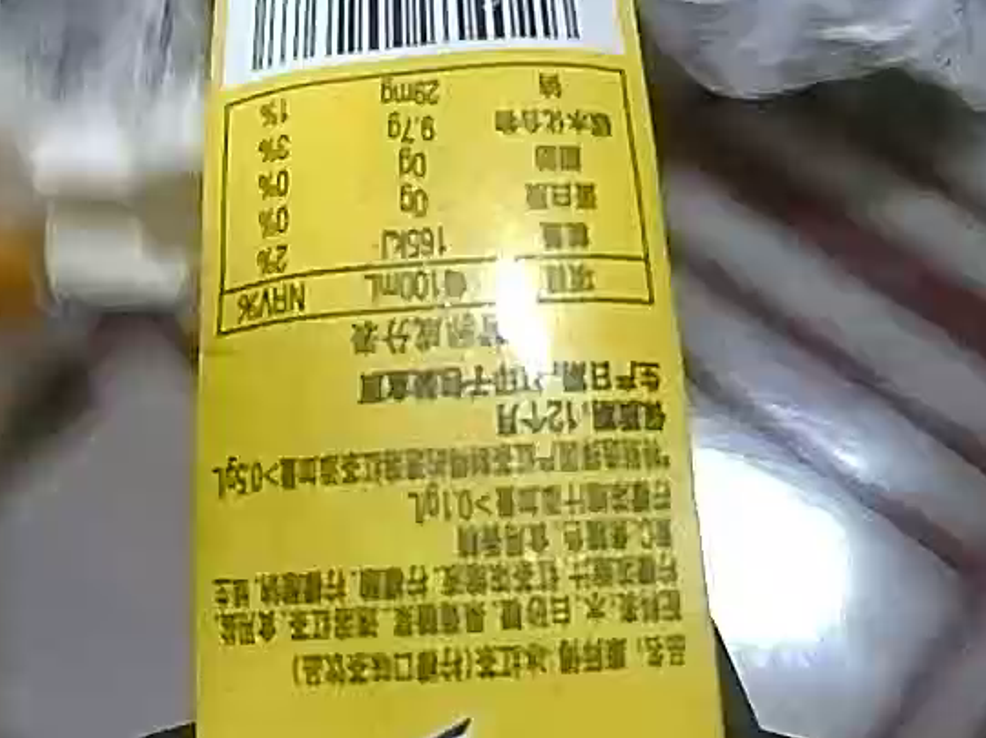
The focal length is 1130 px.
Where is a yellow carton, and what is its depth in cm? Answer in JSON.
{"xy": [451, 509], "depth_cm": 8.4}
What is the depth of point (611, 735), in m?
0.078
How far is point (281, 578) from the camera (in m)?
0.083
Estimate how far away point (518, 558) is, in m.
0.082
